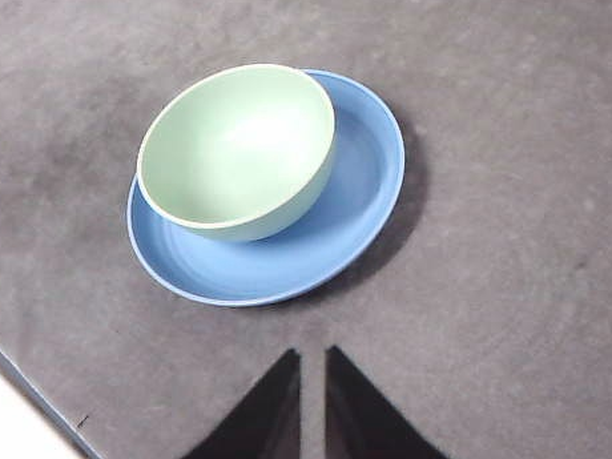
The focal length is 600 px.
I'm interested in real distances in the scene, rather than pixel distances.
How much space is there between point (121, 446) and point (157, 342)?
65 millimetres

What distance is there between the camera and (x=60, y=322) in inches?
16.49

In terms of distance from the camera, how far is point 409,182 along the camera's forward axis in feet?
1.33

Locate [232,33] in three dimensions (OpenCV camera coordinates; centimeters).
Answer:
(-6.7, -17.7, 54.2)

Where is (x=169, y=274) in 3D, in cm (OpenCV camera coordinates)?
(-8.8, 2.9, 39.0)

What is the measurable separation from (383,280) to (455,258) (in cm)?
4.6

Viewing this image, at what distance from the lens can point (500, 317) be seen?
340mm

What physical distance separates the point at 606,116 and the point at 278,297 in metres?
0.24

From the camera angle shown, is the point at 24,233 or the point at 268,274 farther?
the point at 24,233

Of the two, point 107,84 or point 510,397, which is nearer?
point 510,397

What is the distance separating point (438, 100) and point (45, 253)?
315mm

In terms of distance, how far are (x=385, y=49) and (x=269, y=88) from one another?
0.11 meters

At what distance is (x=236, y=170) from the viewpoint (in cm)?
43.7

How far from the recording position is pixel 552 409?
12.17 inches

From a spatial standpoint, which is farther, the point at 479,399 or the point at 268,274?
the point at 268,274

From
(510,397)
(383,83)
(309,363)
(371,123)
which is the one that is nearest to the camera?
(510,397)

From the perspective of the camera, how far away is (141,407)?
0.37 metres

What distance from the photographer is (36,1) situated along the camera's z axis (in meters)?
0.66

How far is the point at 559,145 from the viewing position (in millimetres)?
390

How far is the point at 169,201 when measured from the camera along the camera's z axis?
0.40 m

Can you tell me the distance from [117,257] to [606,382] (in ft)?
1.06

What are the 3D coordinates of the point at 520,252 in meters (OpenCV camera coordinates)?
(0.128, 0.013, 0.358)

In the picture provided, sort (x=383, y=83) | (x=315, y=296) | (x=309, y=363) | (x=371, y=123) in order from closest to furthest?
(x=309, y=363), (x=315, y=296), (x=371, y=123), (x=383, y=83)
